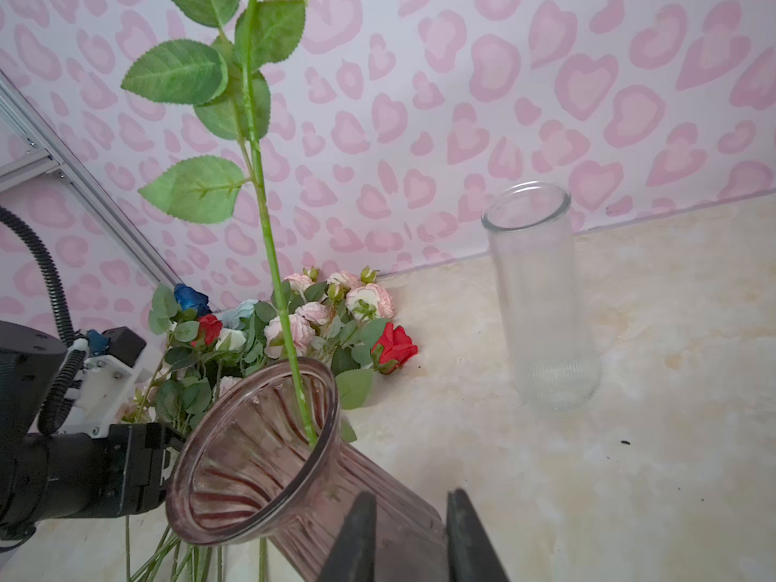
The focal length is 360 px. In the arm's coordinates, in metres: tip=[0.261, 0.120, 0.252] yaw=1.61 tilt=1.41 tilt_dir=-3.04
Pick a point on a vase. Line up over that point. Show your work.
Vase: at (255, 485)
Where the gripper would land: below the picture
Gap right in the picture ~ -0.120 m
Gap up in the picture ~ 0.065 m
Picture right, in the arm's axes = (cos(yaw), sin(yaw)) = (cos(1.61), sin(1.61)) = (-0.039, 0.999)
Picture up, in the arm's axes = (-sin(yaw), cos(yaw)) = (-0.999, -0.039)
Move = gap right * picture right + gap up * picture up = -0.120 * (-0.039, 0.999) + 0.065 * (-0.999, -0.039) = (-0.060, -0.122) m
Goal = tip + move = (0.261, 0.120) + (-0.060, -0.122) = (0.201, -0.002) m
Length of the move = sqrt((-0.060)**2 + (-0.122)**2) = 0.136 m
Lined up already (within 0.02 m)? 0.136 >= 0.02, so no
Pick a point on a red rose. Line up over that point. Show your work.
Red rose: at (399, 349)
Where the gripper would land: below the picture
Gap right in the picture ~ -0.091 m
Gap up in the picture ~ 0.299 m
Picture right, in the arm's axes = (cos(yaw), sin(yaw)) = (cos(1.61), sin(1.61)) = (-0.039, 0.999)
Picture up, in the arm's axes = (-sin(yaw), cos(yaw)) = (-0.999, -0.039)
Move = gap right * picture right + gap up * picture up = -0.091 * (-0.039, 0.999) + 0.299 * (-0.999, -0.039) = (-0.295, -0.103) m
Goal = tip + move = (0.261, 0.120) + (-0.295, -0.103) = (-0.034, 0.017) m
Length of the move = sqrt((-0.295)**2 + (-0.103)**2) = 0.312 m
Lined up already (within 0.02 m)? 0.312 >= 0.02, so no
